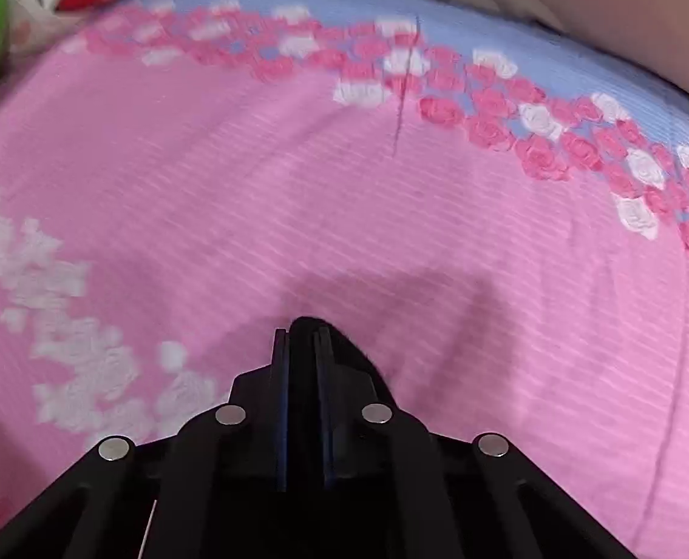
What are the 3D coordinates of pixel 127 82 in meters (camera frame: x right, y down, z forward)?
(-0.177, -0.162, 0.240)

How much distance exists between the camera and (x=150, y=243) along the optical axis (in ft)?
0.537

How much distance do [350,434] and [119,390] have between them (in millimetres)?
107

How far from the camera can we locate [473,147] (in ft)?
0.628

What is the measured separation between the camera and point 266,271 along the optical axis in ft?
0.513

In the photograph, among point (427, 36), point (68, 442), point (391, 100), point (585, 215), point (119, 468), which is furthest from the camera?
point (427, 36)

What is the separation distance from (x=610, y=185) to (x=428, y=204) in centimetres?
12.4

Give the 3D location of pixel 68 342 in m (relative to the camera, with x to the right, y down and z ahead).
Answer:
(-0.126, 0.033, 0.138)

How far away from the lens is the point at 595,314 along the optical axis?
143mm

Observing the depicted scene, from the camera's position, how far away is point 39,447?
0.113 meters

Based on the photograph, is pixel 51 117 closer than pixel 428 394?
No

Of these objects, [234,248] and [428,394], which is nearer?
[428,394]

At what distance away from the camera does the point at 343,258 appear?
159mm

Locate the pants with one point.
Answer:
[341,344]

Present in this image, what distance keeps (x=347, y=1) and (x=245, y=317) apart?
0.321 m

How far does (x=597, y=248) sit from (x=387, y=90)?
157 millimetres

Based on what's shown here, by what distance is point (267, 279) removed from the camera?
15.5cm

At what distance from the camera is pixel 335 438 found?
76 millimetres
